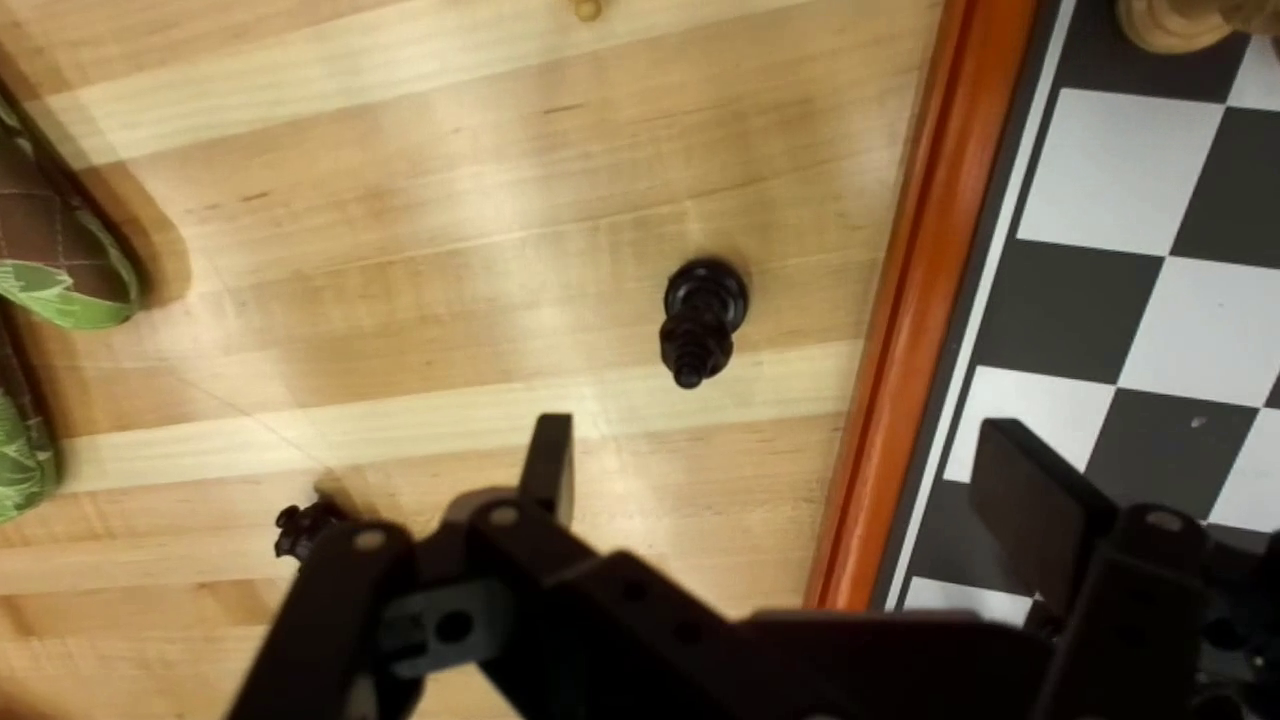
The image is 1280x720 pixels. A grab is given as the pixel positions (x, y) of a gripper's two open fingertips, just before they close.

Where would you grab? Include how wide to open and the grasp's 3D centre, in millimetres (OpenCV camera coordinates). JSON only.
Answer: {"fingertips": [[632, 303], [767, 347]], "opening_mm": 42, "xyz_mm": [17, -11, 218]}

